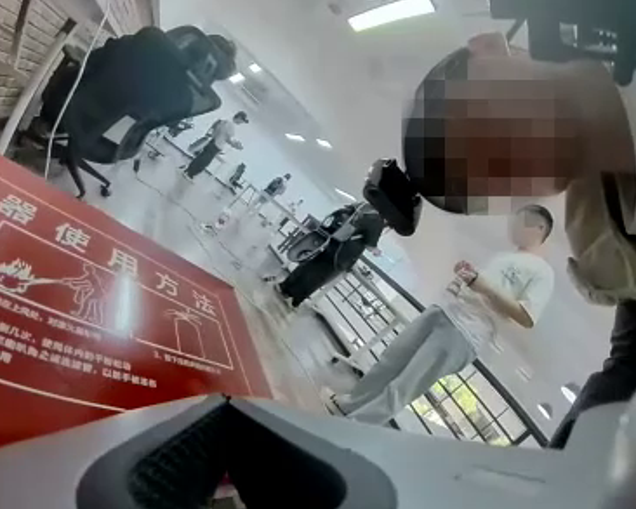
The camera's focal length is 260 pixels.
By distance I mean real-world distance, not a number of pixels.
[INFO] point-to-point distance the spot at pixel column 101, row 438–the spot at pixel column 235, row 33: 436 cm.
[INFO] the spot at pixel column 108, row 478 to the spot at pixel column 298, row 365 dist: 190 cm.
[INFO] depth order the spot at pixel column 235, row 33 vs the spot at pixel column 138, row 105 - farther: The spot at pixel column 235, row 33.
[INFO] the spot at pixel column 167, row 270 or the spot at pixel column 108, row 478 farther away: The spot at pixel column 167, row 270.
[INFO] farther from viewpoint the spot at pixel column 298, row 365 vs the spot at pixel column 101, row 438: The spot at pixel column 298, row 365.
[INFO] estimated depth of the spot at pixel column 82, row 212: 14 cm.
